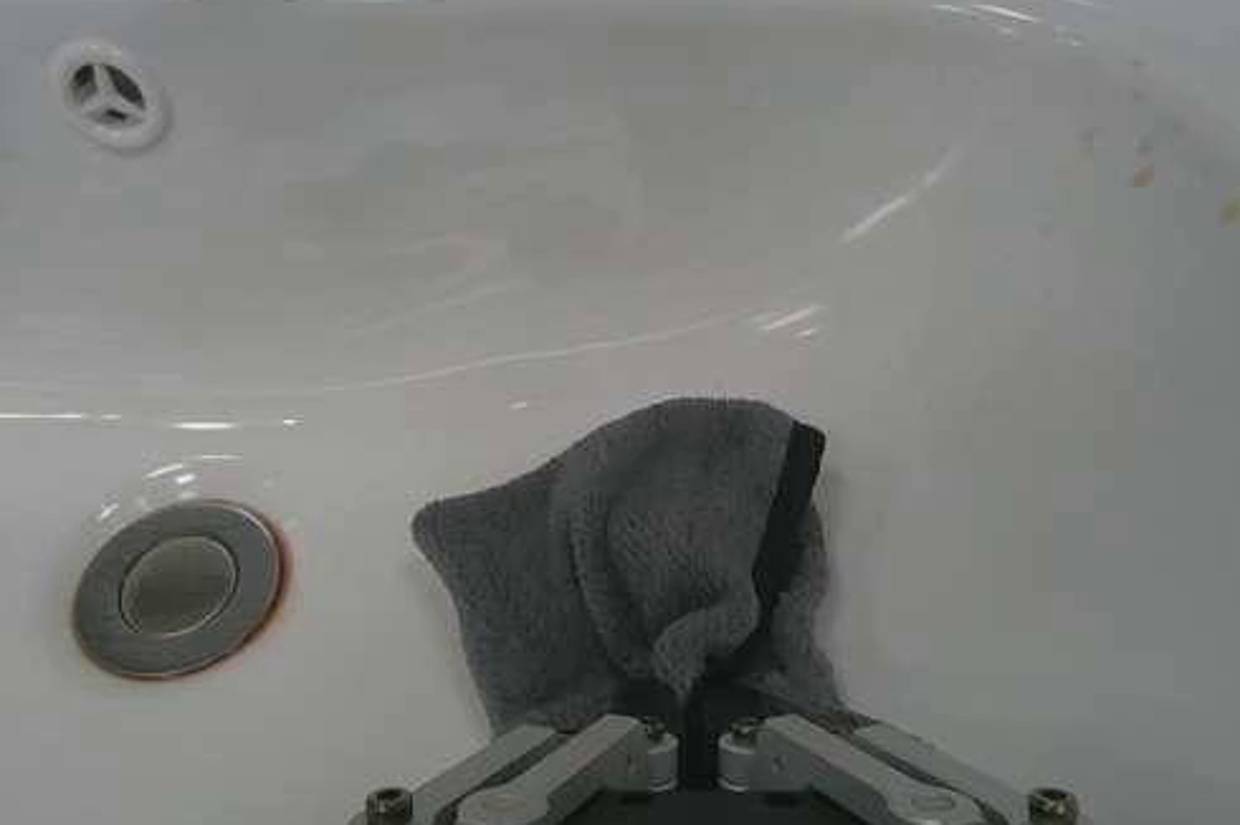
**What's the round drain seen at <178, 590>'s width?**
2.3 in.

